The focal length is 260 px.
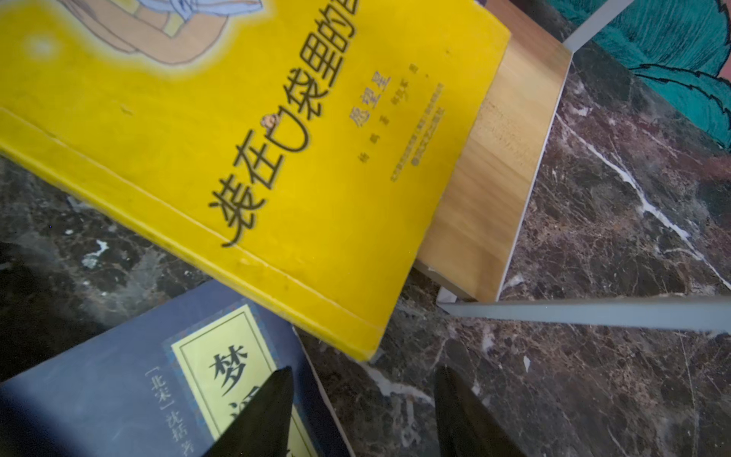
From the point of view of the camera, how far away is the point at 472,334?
0.16m

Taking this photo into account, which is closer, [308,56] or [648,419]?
[308,56]

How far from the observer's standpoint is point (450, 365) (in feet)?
0.49

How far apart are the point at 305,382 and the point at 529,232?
17.8 centimetres

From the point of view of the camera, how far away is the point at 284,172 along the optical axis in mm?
93

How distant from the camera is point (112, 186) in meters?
0.08

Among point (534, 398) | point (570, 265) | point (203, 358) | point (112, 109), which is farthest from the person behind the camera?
point (570, 265)

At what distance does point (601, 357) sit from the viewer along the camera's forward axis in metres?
0.18

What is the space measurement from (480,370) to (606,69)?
317 millimetres

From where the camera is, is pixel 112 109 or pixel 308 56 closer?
pixel 112 109

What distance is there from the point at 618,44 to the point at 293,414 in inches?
17.22

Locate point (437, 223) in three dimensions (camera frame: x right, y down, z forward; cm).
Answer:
(3.7, -0.6, 12.7)

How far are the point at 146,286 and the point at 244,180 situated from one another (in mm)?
81

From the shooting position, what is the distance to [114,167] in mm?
78

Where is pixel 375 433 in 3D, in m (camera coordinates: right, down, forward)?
(0.007, 0.094, 0.130)

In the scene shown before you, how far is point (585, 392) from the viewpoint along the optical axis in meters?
0.17

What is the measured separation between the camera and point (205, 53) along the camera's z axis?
0.09m
